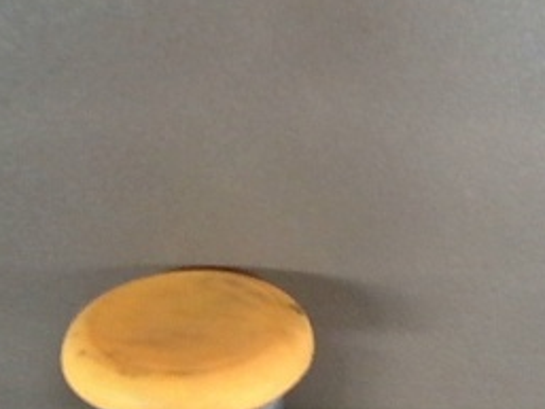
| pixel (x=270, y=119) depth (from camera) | 134 mm |
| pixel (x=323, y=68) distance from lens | 131 mm |
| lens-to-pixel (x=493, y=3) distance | 127 mm |
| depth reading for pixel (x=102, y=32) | 131 mm |
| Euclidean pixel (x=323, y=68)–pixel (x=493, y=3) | 27 mm |
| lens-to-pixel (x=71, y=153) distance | 138 mm |
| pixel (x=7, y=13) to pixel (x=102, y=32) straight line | 16 mm |
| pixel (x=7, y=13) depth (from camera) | 131 mm |
